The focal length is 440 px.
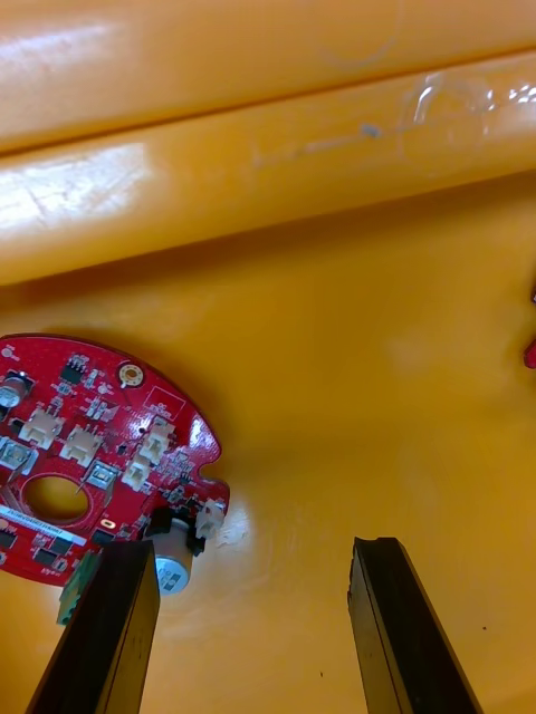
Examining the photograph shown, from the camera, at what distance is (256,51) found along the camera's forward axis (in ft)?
0.17

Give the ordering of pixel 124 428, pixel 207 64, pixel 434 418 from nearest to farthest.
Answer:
pixel 207 64
pixel 124 428
pixel 434 418

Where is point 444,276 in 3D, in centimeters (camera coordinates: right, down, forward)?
(5.7, -2.1, 13.3)

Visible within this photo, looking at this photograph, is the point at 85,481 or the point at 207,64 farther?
the point at 85,481

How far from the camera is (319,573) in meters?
0.16

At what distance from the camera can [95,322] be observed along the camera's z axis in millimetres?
124

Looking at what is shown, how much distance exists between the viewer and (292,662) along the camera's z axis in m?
0.17

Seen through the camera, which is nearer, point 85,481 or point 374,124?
point 374,124

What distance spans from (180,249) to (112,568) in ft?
0.26

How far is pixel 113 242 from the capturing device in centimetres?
5.8

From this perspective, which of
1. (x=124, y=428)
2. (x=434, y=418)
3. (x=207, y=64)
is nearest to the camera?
(x=207, y=64)

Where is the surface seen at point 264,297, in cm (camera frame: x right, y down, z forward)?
(0.2, -1.4, 12.8)

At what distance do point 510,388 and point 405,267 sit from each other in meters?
0.06

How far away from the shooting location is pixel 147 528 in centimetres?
12.9

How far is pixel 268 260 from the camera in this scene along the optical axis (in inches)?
4.92

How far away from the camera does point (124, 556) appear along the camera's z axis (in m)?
0.10

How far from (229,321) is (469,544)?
12.8cm

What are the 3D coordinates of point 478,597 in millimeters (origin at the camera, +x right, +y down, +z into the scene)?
(89, 102, 176)

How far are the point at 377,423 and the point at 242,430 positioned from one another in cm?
4.5

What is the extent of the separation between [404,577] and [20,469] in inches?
4.13

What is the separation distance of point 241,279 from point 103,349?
42mm

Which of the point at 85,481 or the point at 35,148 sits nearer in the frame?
the point at 35,148

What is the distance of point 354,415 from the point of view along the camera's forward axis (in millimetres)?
143
